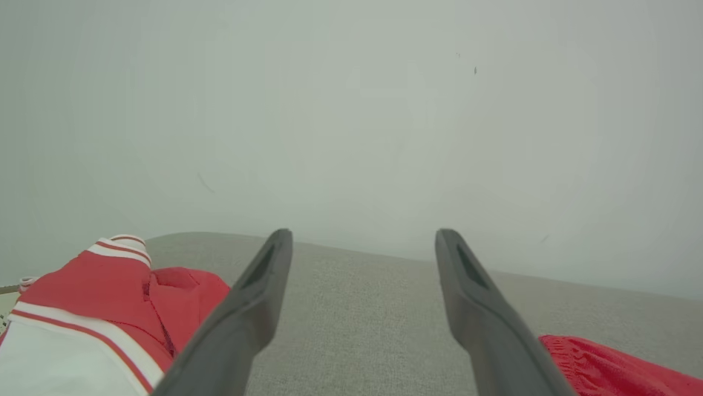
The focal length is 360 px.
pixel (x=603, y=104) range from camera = 50.0 centimeters.
